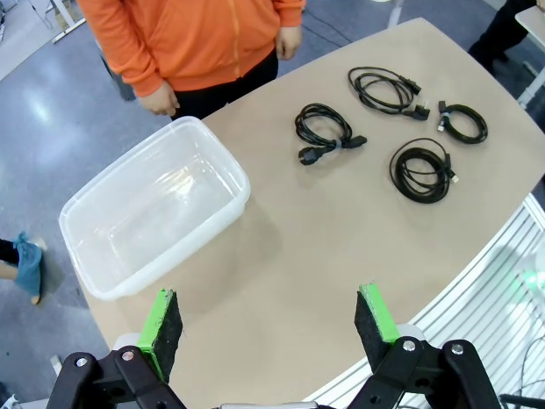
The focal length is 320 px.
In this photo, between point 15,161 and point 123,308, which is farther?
point 15,161

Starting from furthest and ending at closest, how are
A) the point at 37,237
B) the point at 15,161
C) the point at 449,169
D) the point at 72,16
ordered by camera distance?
the point at 72,16 > the point at 15,161 > the point at 37,237 > the point at 449,169

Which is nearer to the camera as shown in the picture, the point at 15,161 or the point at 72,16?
the point at 15,161

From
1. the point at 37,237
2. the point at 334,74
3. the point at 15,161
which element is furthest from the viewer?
the point at 15,161

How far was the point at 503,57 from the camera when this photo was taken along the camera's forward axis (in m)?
1.90

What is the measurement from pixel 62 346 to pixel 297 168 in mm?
1592

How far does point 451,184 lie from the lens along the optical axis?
0.62 metres

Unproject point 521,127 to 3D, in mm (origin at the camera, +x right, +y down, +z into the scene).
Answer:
(690, -217, 671)

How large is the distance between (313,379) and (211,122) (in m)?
0.57

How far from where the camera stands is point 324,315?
53.8 cm

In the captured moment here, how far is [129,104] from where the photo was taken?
1.89 m

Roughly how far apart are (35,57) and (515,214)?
367.4 cm

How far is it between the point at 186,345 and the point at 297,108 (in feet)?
1.80

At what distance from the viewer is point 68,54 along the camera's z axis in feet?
7.17

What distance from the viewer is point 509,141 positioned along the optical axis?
2.146 ft

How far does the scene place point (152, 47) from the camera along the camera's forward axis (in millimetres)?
638

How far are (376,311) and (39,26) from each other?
3.98 meters

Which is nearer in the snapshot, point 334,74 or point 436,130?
point 436,130

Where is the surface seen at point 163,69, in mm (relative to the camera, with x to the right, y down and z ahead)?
(-260, -325, 690)

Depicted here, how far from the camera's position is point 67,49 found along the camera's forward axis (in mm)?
2219

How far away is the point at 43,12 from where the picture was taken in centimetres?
221.0

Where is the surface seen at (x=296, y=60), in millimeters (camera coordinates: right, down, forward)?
(155, -929, 1920)

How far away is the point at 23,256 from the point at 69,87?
1.39 metres
